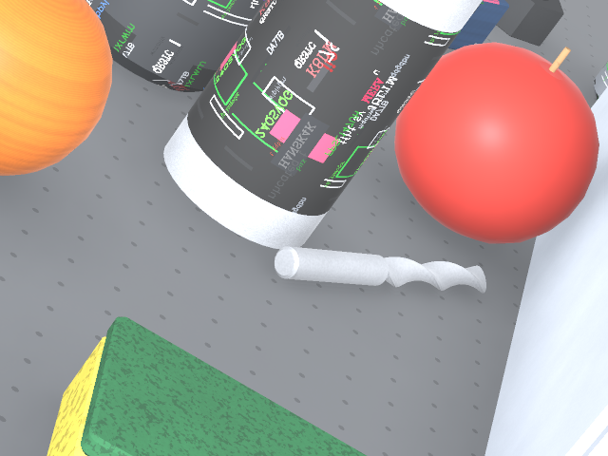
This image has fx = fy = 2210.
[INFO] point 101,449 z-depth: 20.2 inches
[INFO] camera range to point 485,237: 31.7 inches
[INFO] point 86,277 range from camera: 24.9 inches
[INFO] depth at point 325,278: 28.2 inches
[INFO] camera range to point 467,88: 31.0 inches
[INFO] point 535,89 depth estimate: 31.0 inches
